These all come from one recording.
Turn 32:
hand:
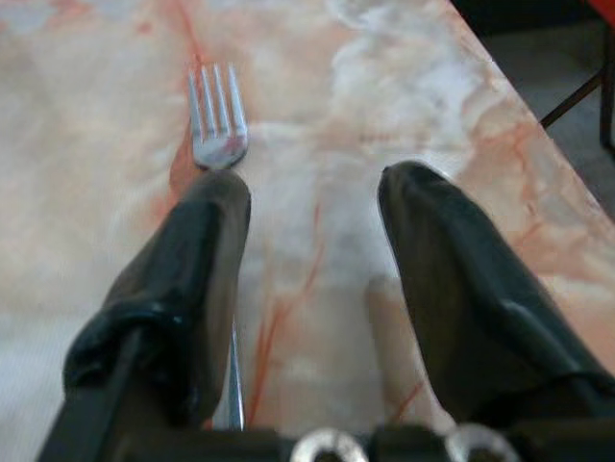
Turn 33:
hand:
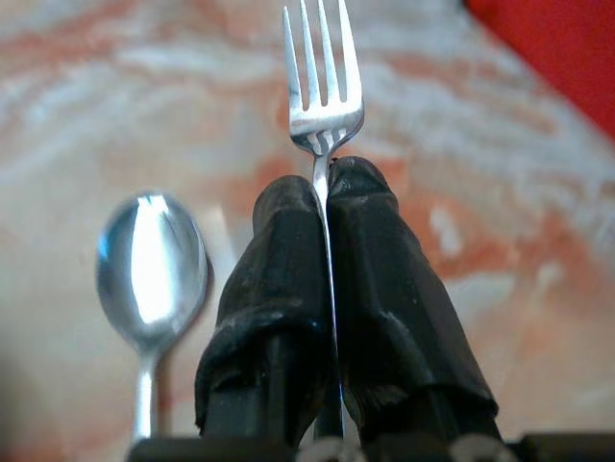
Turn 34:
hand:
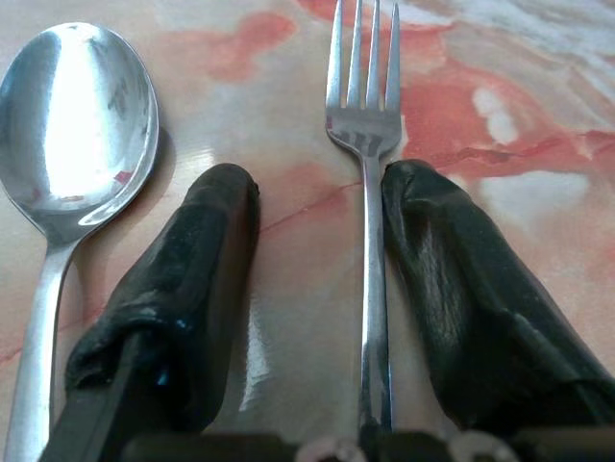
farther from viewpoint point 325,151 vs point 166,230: Point 325,151
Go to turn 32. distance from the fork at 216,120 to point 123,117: 0.050 m
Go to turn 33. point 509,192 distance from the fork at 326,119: 0.134 m
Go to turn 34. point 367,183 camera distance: 0.111 m
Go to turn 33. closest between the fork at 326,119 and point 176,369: The fork at 326,119
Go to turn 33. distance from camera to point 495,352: 0.150 m
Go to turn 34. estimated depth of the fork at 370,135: 0.121 m
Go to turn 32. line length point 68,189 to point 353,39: 0.166 m
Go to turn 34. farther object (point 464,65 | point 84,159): Point 464,65
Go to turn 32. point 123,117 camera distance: 0.190 m
